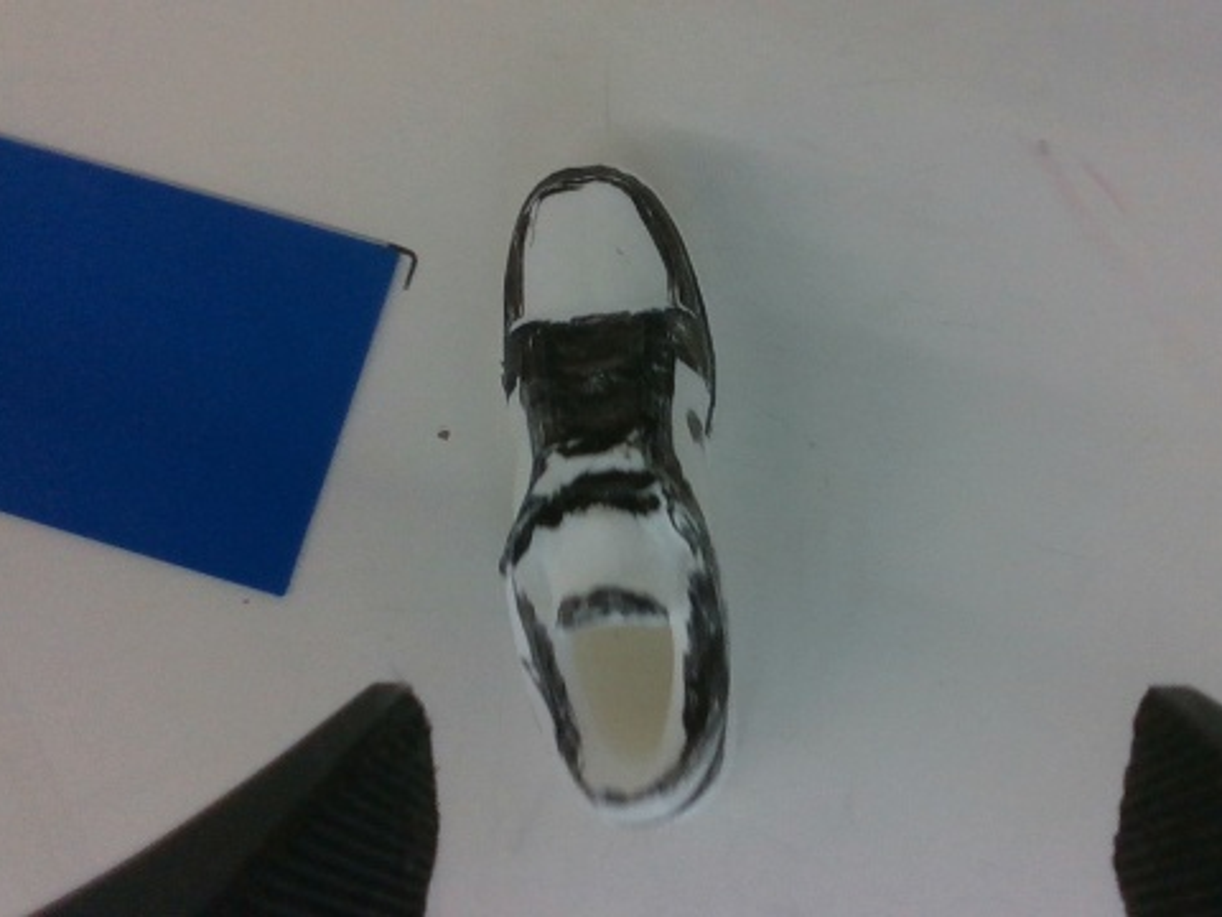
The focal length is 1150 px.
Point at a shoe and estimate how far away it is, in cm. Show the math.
Location: (609, 574)
Edges: (517, 498), (700, 490)
Size in pixels = √((700 - 517)² + (498 - 490)²) = 183 px
Real size ≈ 4.0 cm
Distance = focal length · real size / size in pixels = 1150 · 4.0 / 183 = 25.1 cm
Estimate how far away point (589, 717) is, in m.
0.242
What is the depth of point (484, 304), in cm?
32.6
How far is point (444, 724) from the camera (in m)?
0.312
